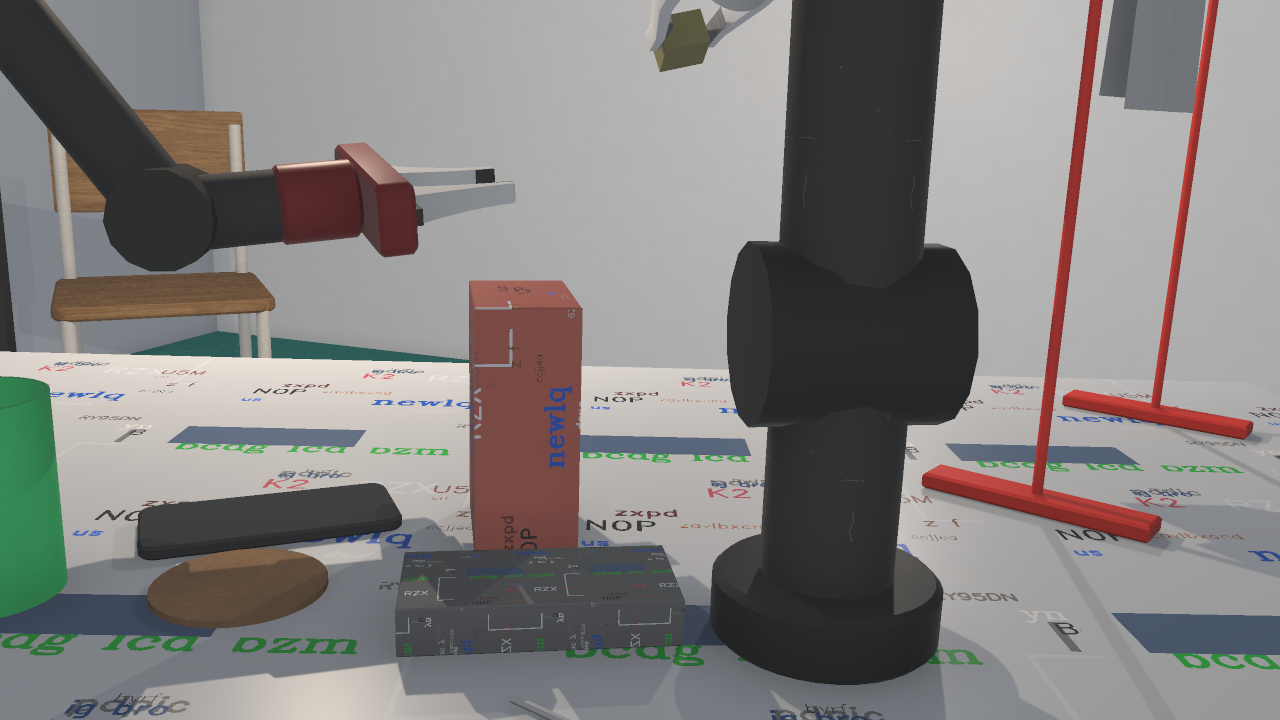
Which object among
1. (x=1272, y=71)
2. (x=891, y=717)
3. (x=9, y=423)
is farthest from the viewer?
(x=1272, y=71)

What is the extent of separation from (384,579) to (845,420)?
11.26 inches

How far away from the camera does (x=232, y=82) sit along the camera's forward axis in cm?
394.2

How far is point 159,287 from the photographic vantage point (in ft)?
8.097

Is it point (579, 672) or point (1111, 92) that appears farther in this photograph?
point (1111, 92)

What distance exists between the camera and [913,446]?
3.002ft

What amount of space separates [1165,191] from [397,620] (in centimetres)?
300.0

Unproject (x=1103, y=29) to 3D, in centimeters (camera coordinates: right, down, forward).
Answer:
(127.1, -90.7, 298.8)

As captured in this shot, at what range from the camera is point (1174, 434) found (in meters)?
0.975

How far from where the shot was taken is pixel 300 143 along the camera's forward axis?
3901 millimetres

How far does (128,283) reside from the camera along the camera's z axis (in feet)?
8.222

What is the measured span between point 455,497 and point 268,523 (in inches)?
5.15

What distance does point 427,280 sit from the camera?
384.5 centimetres

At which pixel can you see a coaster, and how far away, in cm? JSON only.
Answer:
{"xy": [237, 588], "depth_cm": 60.3}

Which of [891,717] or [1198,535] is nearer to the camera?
[891,717]

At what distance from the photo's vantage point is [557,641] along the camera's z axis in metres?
0.552

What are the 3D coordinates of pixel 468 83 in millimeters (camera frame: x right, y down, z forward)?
(-573, -924, 3640)

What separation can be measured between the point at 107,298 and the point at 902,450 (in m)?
2.188
